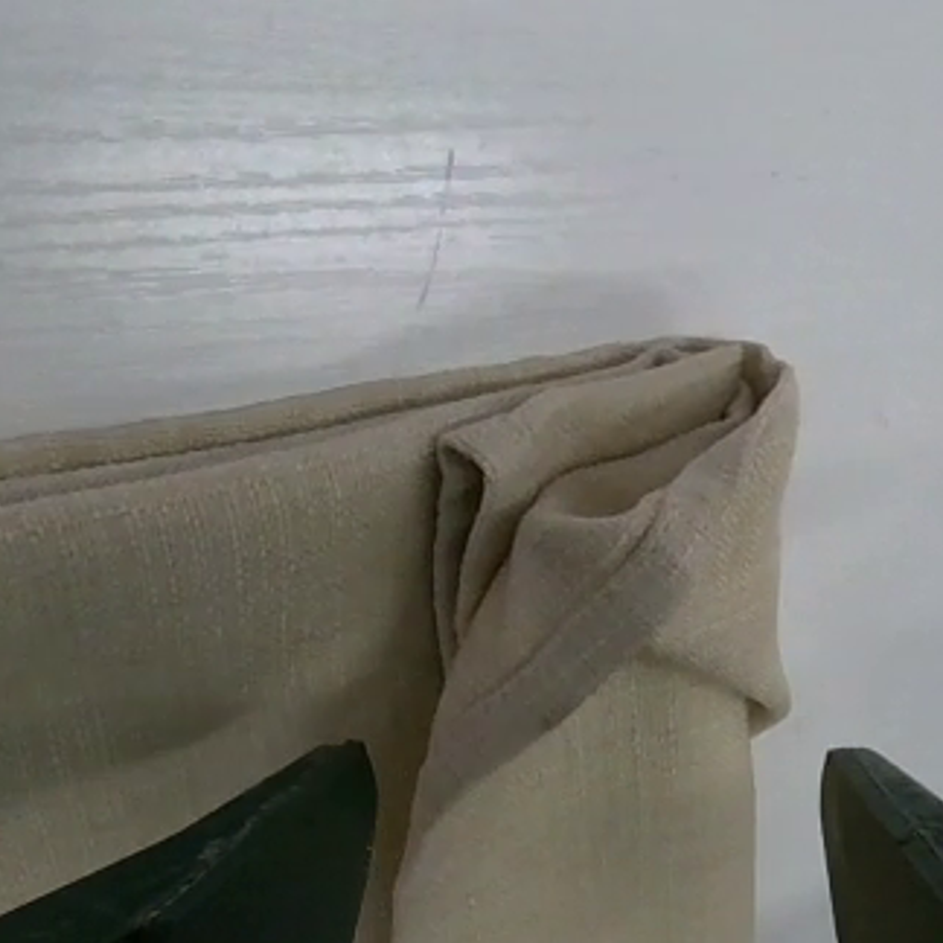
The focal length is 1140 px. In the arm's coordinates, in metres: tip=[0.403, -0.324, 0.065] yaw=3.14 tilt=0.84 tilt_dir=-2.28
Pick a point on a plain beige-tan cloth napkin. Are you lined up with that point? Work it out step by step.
Plain beige-tan cloth napkin: pixel (1, 662)
Going straight down, the gripper lands at: (514, 721)
Gap right in the image ≈ -0.061 m
Gap up in the image ≈ 0.015 m
Image right, in the arm's axes = (cos(yaw), sin(yaw)) = (cos(3.14), sin(3.14)) = (-1.000, 0.002)
Image up, in the arm's axes = (-sin(yaw), cos(yaw)) = (-0.002, -1.000)
Move = gap right × image right + gap up × image up = -0.061 × (-1.000, 0.002) + 0.015 × (-0.002, -1.000) = (0.061, -0.015) m
Target = tip + move = (0.403, -0.324) + (0.061, -0.015) = (0.464, -0.339) m
Distance to move = √(0.061² + (-0.015)²) = 0.063 m
Lined up (within 0.02 m)? 0.063 ≥ 0.02, so no
